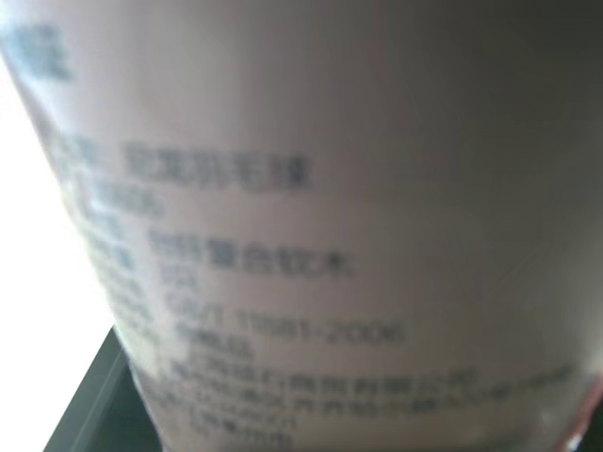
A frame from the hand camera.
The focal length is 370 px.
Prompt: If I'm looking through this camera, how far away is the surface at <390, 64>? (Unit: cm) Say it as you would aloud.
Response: four centimetres

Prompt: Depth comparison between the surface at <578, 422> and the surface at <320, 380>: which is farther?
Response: the surface at <578, 422>

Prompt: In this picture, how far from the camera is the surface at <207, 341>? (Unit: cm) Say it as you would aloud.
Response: six centimetres

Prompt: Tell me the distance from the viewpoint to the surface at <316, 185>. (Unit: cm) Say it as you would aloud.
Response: four centimetres

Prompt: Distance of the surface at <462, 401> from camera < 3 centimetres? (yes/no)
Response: no

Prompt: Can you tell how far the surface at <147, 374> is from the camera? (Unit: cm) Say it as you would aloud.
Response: seven centimetres

